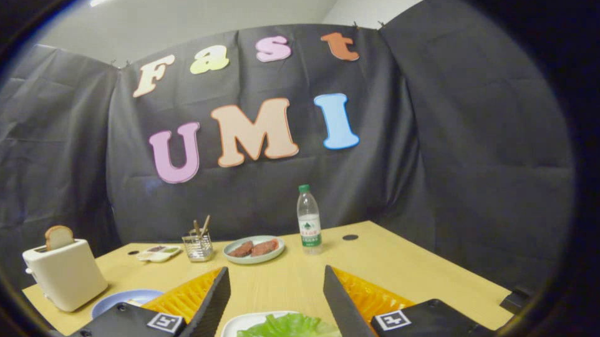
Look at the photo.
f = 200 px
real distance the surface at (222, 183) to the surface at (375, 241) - 710 millimetres
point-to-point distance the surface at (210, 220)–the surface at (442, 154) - 1186 millimetres
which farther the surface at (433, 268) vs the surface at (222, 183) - The surface at (222, 183)
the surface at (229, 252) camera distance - 595 millimetres
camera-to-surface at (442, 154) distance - 823 millimetres
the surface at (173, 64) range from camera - 941 millimetres
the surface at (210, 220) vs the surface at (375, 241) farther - The surface at (210, 220)
